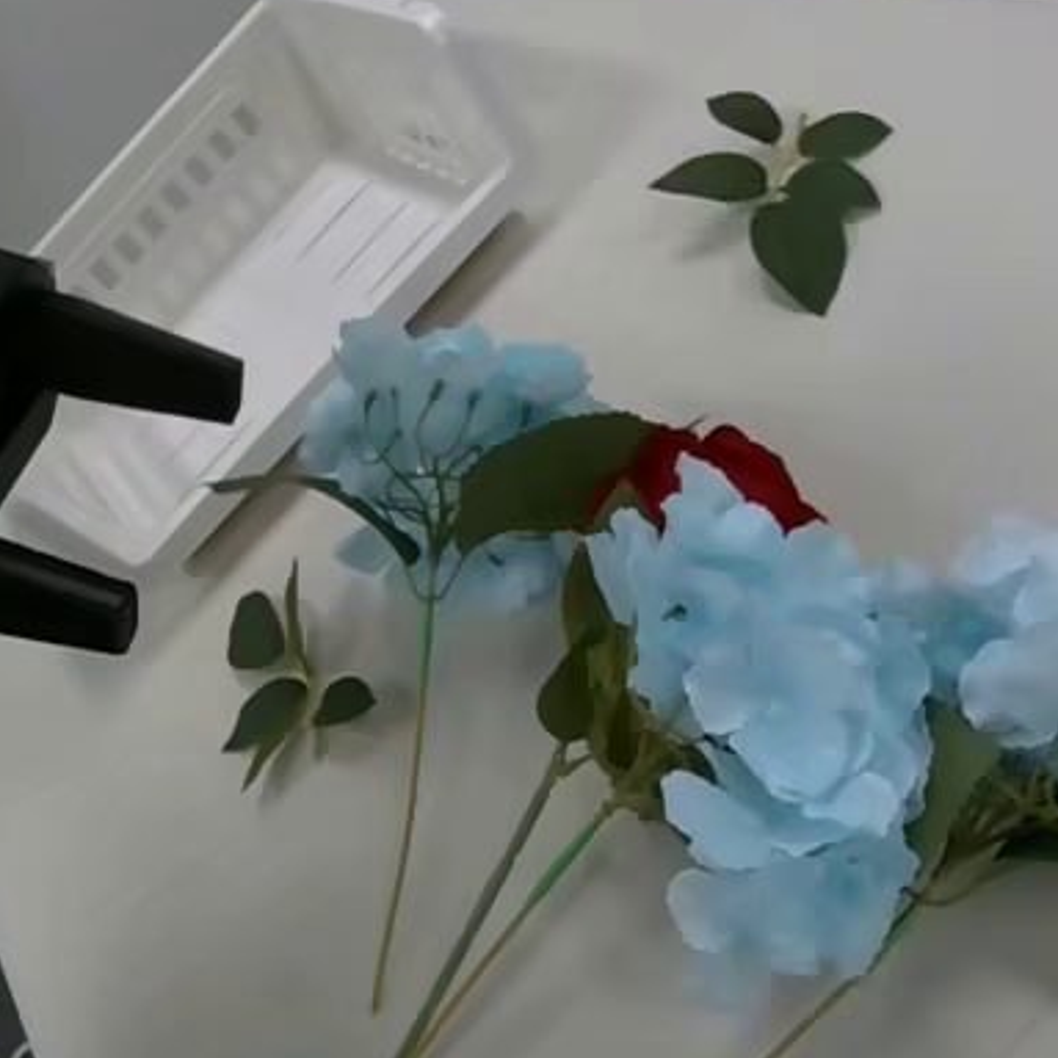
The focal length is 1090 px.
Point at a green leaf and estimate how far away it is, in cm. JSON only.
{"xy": [727, 178], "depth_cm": 55.3}
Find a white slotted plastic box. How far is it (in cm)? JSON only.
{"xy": [321, 158], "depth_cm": 80.7}
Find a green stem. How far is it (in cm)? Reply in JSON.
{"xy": [426, 606], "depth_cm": 50.9}
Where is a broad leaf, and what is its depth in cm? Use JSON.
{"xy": [258, 639], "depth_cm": 59.1}
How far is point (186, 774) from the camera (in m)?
0.583
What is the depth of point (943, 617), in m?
0.341
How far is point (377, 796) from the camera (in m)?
0.506
